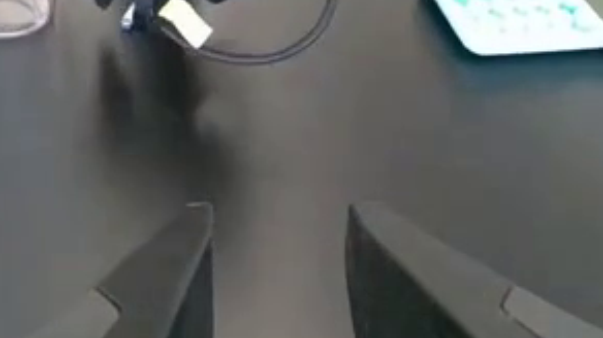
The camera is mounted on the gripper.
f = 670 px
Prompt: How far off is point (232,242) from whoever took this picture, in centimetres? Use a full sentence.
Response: Point (232,242) sits 38.2 centimeters from the camera.

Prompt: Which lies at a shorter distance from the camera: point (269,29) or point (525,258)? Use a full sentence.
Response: Measured from the camera, the closer of point (269,29) and point (525,258) is point (525,258).

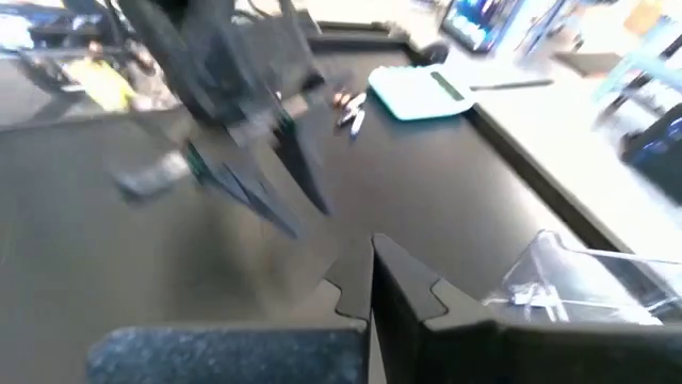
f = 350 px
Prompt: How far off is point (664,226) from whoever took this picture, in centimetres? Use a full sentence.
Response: Point (664,226) sits 205.9 centimeters from the camera.

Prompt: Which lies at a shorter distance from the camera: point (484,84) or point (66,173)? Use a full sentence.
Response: Measured from the camera, the closer of point (484,84) and point (66,173) is point (66,173).

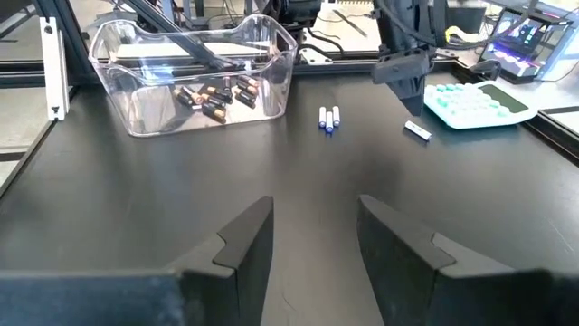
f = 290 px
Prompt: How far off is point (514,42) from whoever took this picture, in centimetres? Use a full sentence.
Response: Point (514,42) sits 272.3 centimeters from the camera.

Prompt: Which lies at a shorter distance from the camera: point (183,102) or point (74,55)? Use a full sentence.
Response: Measured from the camera, the closer of point (183,102) and point (74,55) is point (183,102).

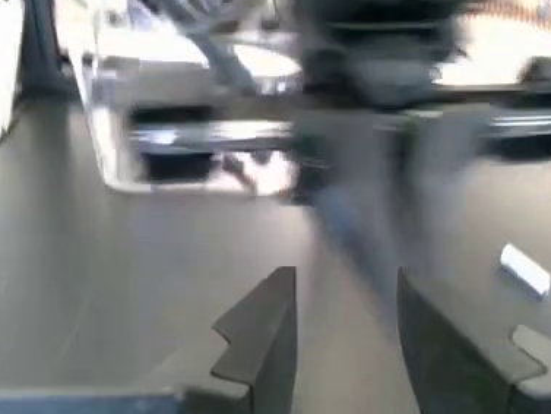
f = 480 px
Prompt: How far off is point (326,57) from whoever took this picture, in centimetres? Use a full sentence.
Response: Point (326,57) sits 15.4 centimeters from the camera.

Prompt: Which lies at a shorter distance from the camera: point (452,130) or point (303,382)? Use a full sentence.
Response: Measured from the camera, the closer of point (452,130) and point (303,382) is point (452,130).

